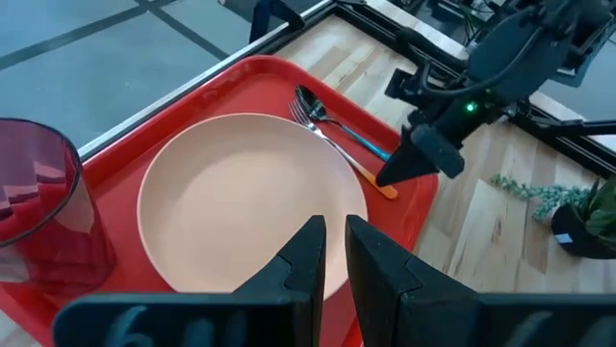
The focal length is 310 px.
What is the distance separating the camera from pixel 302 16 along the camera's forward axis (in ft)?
1.992

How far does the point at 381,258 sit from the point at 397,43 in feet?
2.229

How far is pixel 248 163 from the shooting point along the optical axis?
0.404m

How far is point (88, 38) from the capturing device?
1579 millimetres

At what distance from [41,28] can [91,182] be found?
178.5 cm

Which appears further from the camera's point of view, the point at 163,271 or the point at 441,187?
the point at 441,187

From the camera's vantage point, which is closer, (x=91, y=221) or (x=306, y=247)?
(x=306, y=247)

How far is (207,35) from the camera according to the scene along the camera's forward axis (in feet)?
6.006

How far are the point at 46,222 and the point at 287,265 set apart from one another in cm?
17.4

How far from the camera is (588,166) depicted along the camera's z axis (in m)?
0.607

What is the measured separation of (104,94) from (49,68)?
0.279 m

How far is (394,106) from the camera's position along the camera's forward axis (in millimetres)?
561

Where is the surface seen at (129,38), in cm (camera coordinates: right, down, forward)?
(-96.9, -73.9, 165.4)

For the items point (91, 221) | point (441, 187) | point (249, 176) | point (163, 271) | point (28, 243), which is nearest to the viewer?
point (28, 243)

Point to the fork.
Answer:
(351, 158)

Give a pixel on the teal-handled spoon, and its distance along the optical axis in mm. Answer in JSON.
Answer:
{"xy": [366, 143], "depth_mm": 480}

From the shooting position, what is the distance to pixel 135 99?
1.447 meters

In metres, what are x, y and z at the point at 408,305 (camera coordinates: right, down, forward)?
(0.018, 0.023, 0.056)

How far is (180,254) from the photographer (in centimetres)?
31.4
